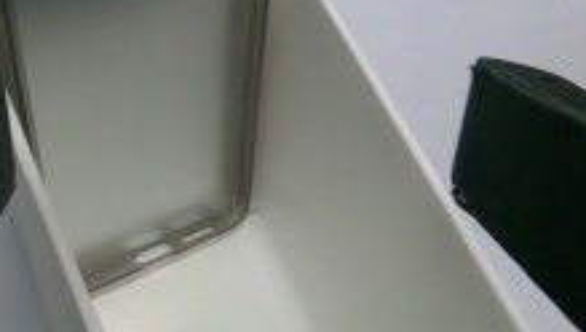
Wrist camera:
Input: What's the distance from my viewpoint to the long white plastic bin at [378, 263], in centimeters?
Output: Around 18.1 centimeters.
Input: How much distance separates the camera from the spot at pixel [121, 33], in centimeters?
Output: 15.4 centimeters.
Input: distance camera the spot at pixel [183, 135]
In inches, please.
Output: Estimated at 7.5 inches.
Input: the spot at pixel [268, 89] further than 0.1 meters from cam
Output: Yes.
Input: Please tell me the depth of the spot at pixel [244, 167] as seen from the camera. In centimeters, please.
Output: Estimated at 21.5 centimeters.
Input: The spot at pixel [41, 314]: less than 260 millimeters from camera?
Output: Yes.
